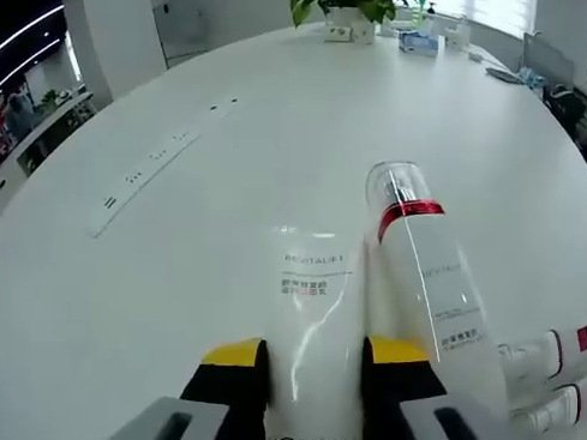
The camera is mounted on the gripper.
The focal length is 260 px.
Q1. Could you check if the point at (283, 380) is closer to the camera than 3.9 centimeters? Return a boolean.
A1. false

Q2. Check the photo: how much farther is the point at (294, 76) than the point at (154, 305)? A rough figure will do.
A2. 26 centimeters

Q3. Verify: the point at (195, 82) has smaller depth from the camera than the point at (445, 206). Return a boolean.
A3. false

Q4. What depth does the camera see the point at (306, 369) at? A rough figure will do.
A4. 10 centimeters

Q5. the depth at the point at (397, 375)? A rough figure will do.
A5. 7 centimeters

